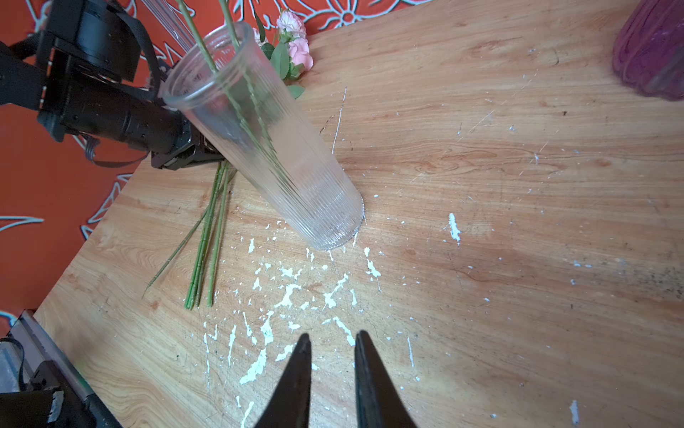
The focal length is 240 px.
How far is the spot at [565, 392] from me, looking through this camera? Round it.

16 cm.

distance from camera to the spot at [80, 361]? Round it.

36 cm.

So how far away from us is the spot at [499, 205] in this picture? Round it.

23 cm.

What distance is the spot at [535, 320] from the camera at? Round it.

18 cm.

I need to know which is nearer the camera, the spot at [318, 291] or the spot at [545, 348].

The spot at [545, 348].

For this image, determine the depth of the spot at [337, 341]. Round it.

23 cm.

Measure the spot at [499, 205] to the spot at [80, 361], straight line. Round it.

60 cm.

